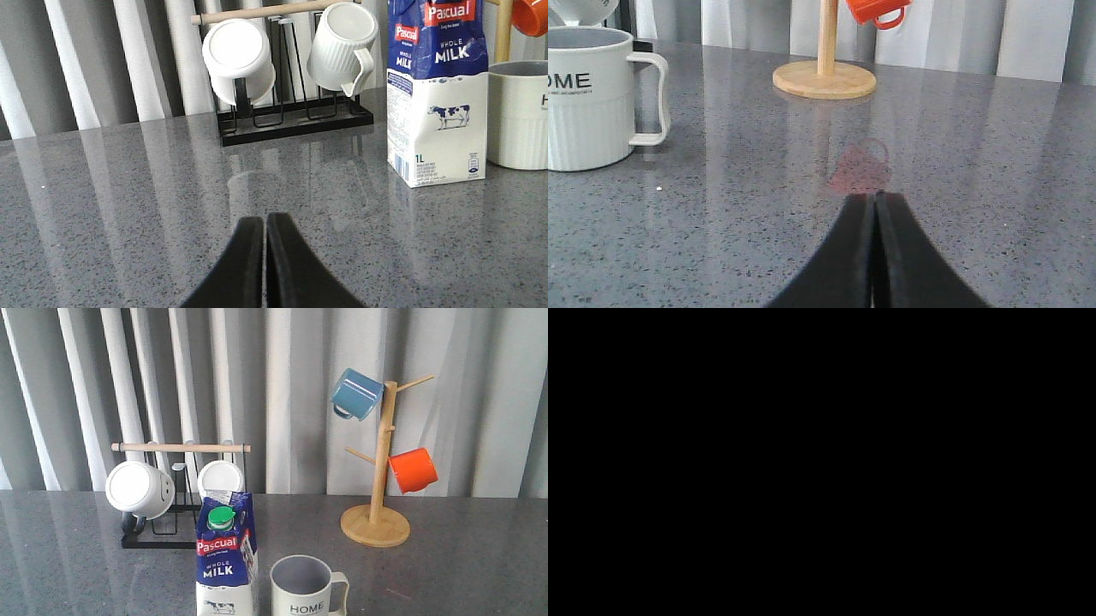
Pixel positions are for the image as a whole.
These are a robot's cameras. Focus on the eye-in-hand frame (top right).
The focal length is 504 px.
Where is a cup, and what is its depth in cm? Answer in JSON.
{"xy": [592, 95], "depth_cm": 37.2}
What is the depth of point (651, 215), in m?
0.345
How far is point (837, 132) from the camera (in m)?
0.505
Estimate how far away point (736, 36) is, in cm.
77.6
